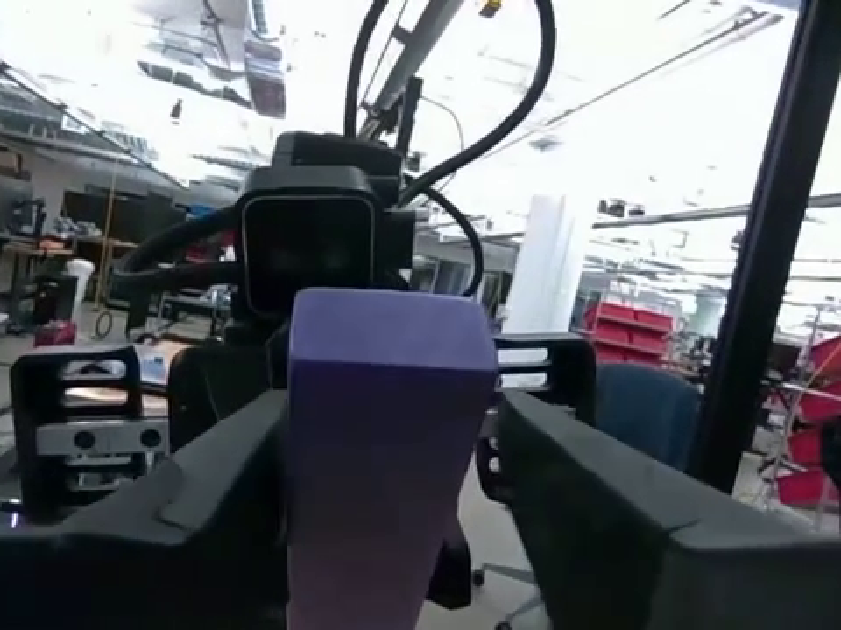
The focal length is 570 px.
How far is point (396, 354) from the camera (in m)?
0.08
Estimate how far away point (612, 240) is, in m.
4.95
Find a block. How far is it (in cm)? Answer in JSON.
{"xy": [391, 350], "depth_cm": 7.7}
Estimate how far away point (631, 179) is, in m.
4.84
